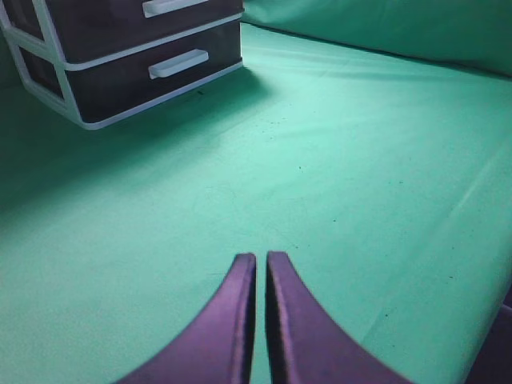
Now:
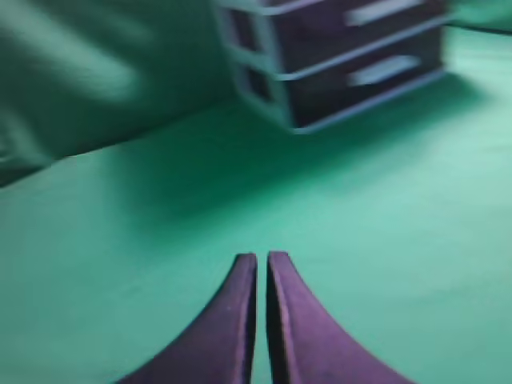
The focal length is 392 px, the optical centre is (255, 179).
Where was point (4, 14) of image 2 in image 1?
out of view
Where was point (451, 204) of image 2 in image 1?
[243, 191]
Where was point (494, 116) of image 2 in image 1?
[279, 109]
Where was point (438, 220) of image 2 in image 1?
[232, 207]
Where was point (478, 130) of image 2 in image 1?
[266, 122]
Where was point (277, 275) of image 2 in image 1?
on the gripper
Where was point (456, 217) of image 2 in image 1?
[247, 203]
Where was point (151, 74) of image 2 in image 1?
out of view
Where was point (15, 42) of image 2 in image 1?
out of view
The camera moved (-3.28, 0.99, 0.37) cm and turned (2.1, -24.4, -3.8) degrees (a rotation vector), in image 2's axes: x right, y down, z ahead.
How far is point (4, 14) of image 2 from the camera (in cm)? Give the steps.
Match in image 1: out of view, so can't triangulate
Depth ≈ 59.9 cm
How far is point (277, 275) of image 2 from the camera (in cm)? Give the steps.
Match in image 1: it moves with the camera, so can't triangulate
Depth ≈ 9.9 cm
